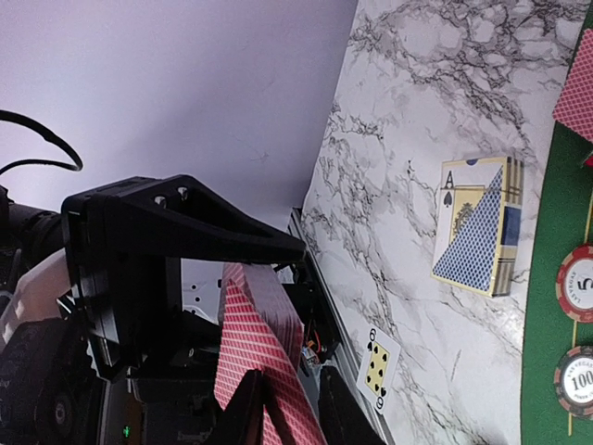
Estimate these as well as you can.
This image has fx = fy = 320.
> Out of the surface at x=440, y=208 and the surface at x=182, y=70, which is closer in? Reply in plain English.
The surface at x=440, y=208 is in front.
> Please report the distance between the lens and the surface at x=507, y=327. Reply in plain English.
I'd estimate 171 millimeters.
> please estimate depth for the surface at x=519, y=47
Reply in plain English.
Around 165 millimeters.
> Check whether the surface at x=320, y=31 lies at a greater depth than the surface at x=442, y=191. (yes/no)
Yes.
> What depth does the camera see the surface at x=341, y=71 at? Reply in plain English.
472 millimeters, roughly.
